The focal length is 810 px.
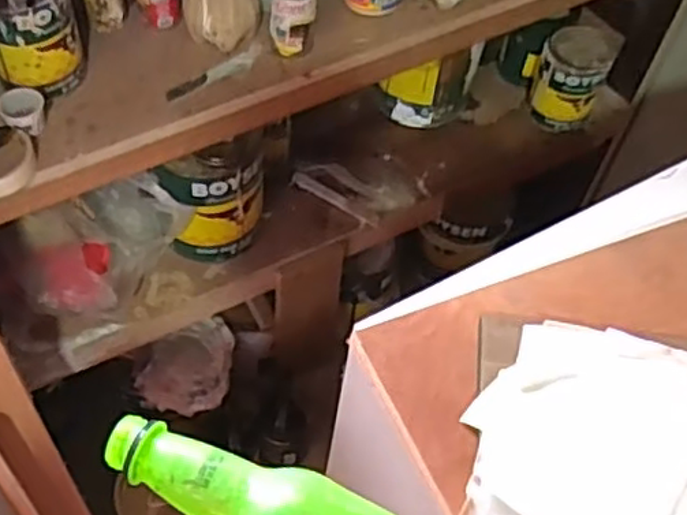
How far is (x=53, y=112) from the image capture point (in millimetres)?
905

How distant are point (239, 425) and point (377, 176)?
0.485 m

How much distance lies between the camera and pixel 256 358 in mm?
1443

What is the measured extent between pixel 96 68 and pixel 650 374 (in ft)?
2.311

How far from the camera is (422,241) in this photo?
5.730 ft

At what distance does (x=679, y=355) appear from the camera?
0.597 m

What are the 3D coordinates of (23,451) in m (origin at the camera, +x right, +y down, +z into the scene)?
(-0.397, 0.241, 0.955)

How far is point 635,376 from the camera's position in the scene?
23.13 inches

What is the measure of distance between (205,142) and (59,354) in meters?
0.396

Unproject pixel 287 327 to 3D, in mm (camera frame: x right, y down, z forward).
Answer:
(-98, 118, 1366)

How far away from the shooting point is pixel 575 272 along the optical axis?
65.8 centimetres

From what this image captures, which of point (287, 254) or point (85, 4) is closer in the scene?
point (85, 4)

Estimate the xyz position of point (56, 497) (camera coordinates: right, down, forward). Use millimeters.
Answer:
(-384, 323, 1033)

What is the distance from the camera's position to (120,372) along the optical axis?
4.335 feet

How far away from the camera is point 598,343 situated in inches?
23.66

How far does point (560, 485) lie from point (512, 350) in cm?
9.6

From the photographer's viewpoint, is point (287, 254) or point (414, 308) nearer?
point (414, 308)

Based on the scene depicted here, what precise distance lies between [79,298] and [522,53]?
89.5cm

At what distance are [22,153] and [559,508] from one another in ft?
2.112

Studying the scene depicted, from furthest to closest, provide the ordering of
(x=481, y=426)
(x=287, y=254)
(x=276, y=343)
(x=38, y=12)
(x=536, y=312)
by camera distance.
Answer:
1. (x=276, y=343)
2. (x=287, y=254)
3. (x=38, y=12)
4. (x=536, y=312)
5. (x=481, y=426)

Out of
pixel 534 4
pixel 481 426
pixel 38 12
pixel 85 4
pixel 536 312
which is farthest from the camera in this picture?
pixel 534 4

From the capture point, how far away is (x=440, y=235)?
5.696ft

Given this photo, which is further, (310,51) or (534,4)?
(534,4)
